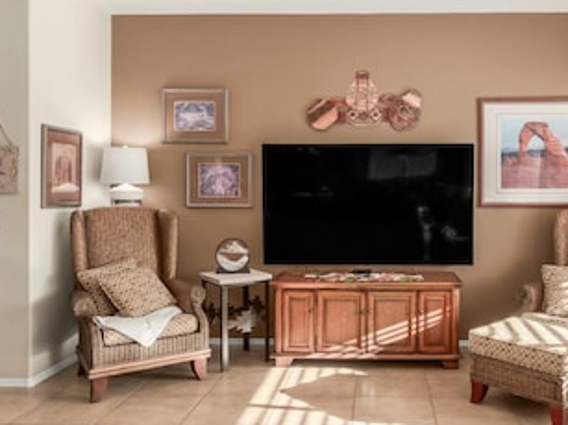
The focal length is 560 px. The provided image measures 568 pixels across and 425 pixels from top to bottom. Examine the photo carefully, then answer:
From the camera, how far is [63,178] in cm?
421

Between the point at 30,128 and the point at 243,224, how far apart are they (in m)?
1.67

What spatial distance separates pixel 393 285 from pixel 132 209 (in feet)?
6.58

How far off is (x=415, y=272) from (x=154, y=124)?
245 centimetres

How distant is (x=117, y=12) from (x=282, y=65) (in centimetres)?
140

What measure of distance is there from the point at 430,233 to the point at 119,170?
2.38 metres

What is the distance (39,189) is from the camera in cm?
397

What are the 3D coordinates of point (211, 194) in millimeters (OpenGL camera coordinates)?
(-558, 154, -4728)

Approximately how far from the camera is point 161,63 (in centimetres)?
478

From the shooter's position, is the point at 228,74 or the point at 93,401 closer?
the point at 93,401

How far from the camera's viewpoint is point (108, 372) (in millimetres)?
3698

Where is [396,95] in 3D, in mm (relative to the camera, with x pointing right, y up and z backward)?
(923, 954, -4428)

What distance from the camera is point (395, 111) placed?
4414 millimetres

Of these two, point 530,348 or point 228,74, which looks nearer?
point 530,348

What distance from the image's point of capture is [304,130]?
4586mm

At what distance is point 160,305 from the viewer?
399cm

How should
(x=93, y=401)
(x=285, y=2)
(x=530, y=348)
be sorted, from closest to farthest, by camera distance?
(x=530, y=348), (x=93, y=401), (x=285, y=2)

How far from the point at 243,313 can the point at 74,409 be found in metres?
1.30

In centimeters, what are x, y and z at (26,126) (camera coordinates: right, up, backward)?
(-162, 57, -388)

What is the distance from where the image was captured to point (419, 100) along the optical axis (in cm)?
439

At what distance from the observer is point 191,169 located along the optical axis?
474 cm

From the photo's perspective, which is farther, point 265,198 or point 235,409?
point 265,198

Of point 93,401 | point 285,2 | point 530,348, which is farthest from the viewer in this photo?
point 285,2
